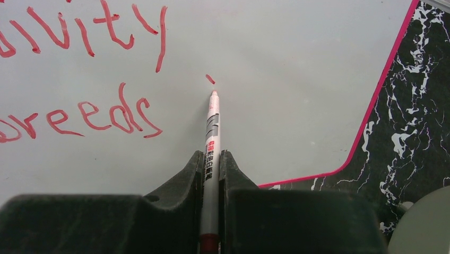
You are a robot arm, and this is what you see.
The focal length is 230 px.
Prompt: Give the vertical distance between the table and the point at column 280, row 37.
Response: 6.5 inches

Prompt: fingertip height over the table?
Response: 6.6 inches

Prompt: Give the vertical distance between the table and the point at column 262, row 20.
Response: 6.9 inches

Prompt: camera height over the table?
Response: 12.5 inches

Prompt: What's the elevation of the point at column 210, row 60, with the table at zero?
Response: 6.1 inches

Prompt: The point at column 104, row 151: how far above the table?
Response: 3.7 inches

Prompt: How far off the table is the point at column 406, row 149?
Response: 0.0 inches

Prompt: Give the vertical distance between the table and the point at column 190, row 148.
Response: 3.5 inches

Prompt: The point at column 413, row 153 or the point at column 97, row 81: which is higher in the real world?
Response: the point at column 97, row 81

